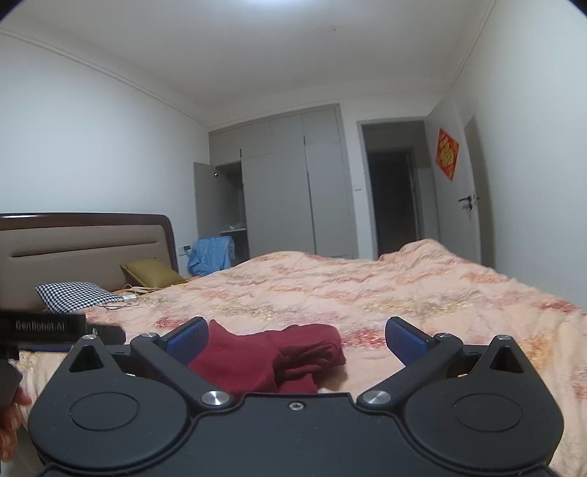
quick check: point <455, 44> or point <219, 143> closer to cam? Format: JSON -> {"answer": "point <455, 44>"}
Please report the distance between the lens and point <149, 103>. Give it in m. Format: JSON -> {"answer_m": 2.26}
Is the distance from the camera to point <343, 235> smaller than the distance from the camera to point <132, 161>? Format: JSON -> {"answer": false}
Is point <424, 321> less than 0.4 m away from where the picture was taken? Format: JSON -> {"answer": false}
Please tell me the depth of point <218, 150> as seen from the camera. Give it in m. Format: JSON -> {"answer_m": 3.38}
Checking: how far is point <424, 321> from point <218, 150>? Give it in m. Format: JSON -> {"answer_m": 3.45}
